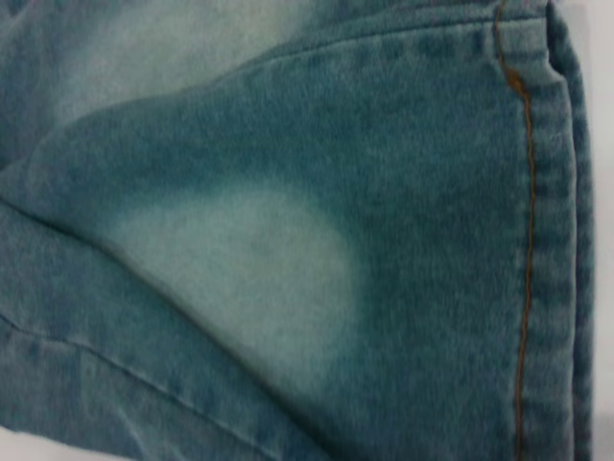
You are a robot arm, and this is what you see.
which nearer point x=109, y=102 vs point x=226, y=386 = point x=226, y=386
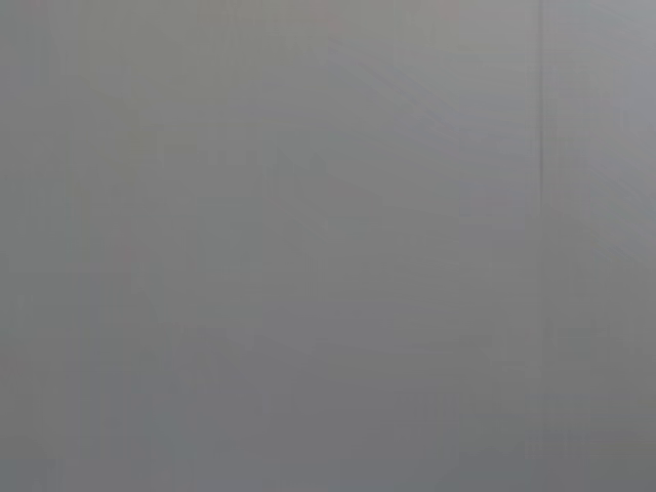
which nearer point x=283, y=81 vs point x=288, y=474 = point x=288, y=474
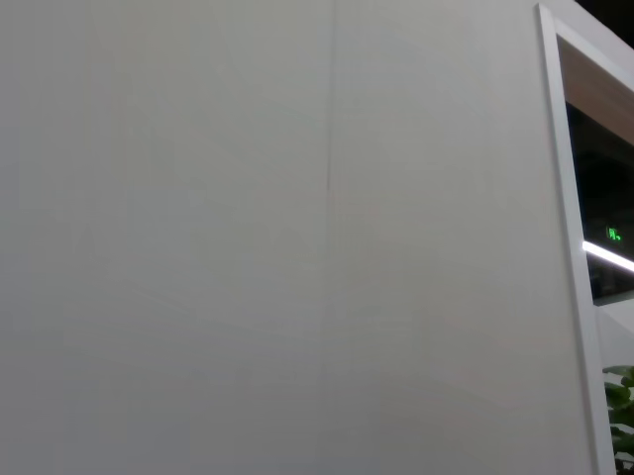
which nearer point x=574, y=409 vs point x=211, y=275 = point x=211, y=275
